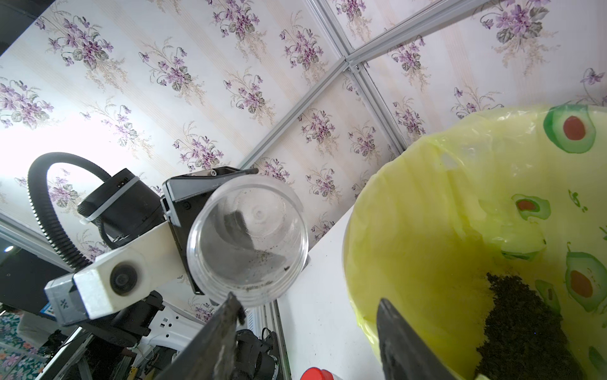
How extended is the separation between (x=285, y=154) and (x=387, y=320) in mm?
702

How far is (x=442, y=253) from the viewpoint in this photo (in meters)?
0.35

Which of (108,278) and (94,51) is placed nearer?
(108,278)

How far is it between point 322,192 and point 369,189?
1.713 ft

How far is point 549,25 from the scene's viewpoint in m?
0.32

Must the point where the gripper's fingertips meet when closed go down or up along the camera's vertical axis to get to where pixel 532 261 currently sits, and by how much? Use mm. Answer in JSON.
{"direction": "down", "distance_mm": 44}

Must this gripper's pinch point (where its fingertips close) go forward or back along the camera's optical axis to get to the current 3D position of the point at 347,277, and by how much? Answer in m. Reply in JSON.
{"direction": "forward", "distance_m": 0.141}

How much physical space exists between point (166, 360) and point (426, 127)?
1.08 m

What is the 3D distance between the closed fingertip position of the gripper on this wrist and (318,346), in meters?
0.55

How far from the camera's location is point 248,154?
0.72m

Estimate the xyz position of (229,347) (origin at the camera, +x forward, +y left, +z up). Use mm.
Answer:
(85, 31, -59)

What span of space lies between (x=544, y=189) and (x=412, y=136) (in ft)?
1.86

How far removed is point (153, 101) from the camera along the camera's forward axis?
23.73 inches

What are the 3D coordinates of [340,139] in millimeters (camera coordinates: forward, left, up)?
(794, -131, 171)

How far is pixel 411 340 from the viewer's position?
0.225ft

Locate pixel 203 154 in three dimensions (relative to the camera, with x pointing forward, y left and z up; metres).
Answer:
(0.680, 0.327, 0.102)

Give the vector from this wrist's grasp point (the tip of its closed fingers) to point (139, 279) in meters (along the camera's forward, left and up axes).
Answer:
(0.057, 0.120, -0.010)

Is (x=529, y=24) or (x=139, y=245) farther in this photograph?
(x=529, y=24)

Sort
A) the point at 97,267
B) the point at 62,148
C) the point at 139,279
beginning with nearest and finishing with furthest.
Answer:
the point at 97,267, the point at 139,279, the point at 62,148

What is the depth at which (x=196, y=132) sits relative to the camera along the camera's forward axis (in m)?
0.66

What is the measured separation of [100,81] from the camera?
55.8 centimetres

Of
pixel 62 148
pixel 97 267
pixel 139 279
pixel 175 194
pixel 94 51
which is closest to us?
pixel 97 267

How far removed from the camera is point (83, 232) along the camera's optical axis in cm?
64.5

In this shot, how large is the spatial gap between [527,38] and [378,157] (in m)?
0.53

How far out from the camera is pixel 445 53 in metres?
0.47

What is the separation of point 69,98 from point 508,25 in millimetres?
971
